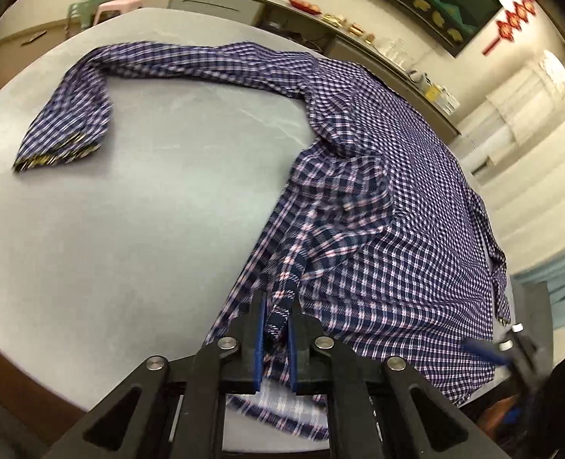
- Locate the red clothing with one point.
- Not in this picture.
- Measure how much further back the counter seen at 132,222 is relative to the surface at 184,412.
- 9.8 cm.
